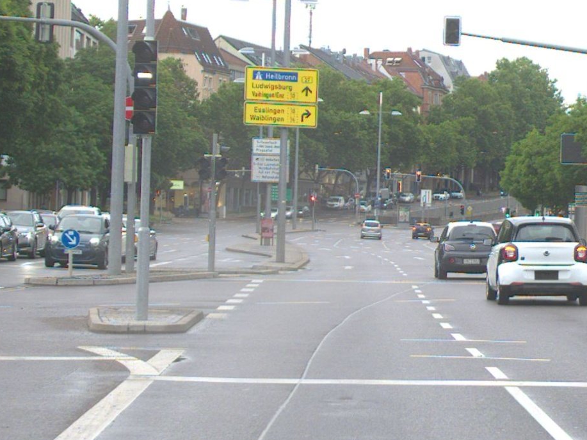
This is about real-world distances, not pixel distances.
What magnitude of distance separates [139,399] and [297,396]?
133cm

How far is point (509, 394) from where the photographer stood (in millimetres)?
18560

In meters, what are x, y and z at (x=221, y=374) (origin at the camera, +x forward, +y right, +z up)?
(20.16, -0.66, -1.41)

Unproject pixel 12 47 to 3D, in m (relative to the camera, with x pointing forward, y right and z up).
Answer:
(78.46, -9.99, 6.11)

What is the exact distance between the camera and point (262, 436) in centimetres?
1510

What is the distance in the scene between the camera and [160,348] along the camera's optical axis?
2389cm

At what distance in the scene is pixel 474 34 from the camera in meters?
54.3

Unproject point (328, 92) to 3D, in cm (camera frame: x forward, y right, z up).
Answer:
(7619, 121, 441)

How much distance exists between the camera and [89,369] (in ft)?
68.1

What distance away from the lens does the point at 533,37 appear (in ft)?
179

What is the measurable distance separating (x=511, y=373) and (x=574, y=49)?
34457mm

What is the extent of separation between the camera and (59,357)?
74.7 ft

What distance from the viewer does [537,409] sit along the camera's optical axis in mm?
17121

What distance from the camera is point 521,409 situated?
55.1 feet
